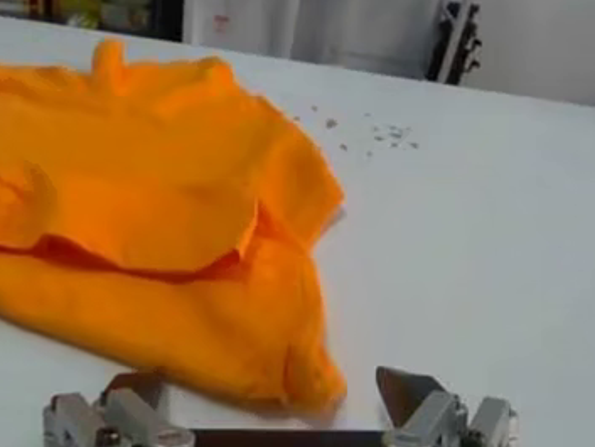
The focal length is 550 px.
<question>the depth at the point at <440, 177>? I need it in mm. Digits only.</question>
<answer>419</answer>
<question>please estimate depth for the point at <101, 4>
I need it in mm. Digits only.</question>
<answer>1672</answer>
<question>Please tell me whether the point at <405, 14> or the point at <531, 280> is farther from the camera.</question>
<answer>point at <405, 14></answer>
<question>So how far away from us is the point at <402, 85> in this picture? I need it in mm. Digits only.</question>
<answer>579</answer>
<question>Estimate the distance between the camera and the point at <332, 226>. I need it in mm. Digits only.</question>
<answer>339</answer>
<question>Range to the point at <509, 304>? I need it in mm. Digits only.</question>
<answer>305</answer>
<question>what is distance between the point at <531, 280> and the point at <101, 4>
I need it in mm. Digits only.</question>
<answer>1689</answer>
